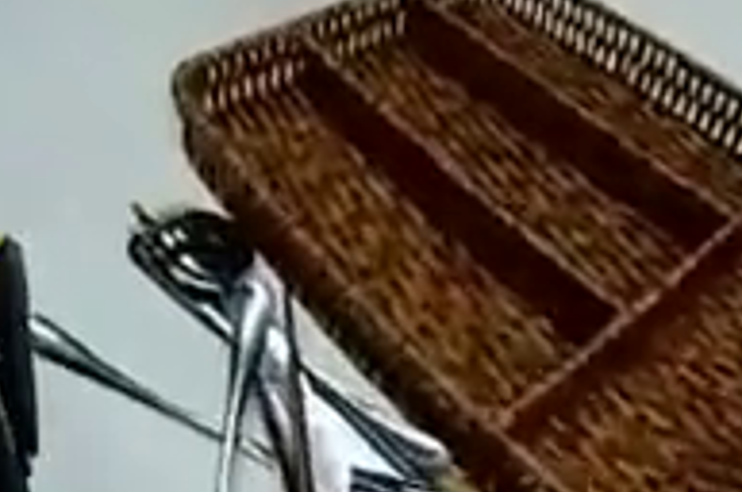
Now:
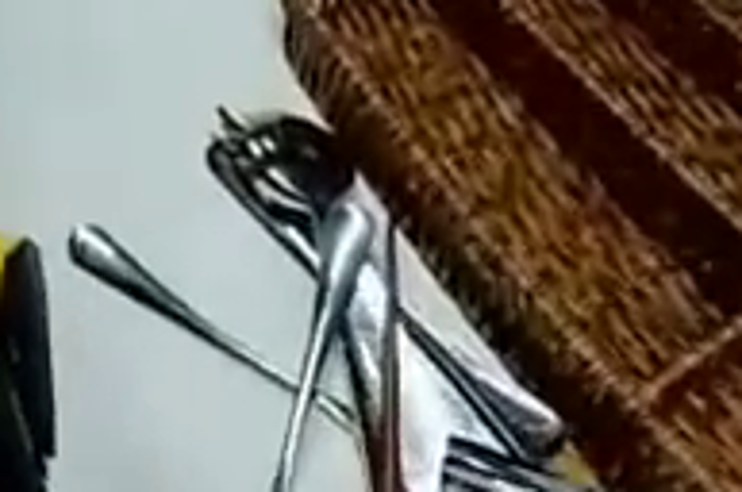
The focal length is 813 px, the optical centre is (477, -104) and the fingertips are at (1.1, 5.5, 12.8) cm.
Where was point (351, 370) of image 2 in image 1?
[267, 418]
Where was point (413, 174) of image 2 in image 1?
[300, 253]
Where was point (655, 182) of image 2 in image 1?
[507, 244]
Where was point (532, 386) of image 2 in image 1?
[418, 421]
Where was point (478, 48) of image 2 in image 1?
[352, 137]
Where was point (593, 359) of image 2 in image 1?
[457, 393]
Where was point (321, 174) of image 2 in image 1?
[225, 257]
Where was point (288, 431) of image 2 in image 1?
[219, 471]
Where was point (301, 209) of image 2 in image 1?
[211, 288]
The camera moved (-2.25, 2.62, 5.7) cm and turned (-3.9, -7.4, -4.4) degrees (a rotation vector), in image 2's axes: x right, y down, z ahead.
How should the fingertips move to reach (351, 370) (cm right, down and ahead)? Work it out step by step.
Match in image 1: (267, 418)
Lens distortion: too large to triangulate
Estimated depth ≈ 24.9 cm
Right of the camera ≈ -4.4 cm
Down from the camera ≈ 16.8 cm
From the fingertips = (right, down, depth) − fingertips = (-4.4, 16.8, 24.9) − (1.1, 5.5, 12.8) = (-5.5, 11.3, 12.1) cm
If I closed now, would that point be between the fingertips? no
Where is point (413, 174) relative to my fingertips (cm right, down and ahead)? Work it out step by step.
Match in image 1: (300, 253)
Lens distortion: too large to triangulate
Estimated depth ≈ 29.0 cm
Right of the camera ≈ -2.4 cm
Down from the camera ≈ 10.4 cm
From the fingertips = (right, down, depth) − fingertips = (-2.4, 10.4, 29.0) − (1.1, 5.5, 12.8) = (-3.5, 4.9, 16.2) cm
If I closed now, would that point be between the fingertips? no
